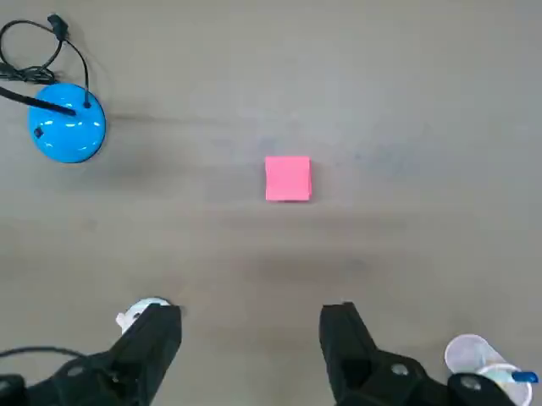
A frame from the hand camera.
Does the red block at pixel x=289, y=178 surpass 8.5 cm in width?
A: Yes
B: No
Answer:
B
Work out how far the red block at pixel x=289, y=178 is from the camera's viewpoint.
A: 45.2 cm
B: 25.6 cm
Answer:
A
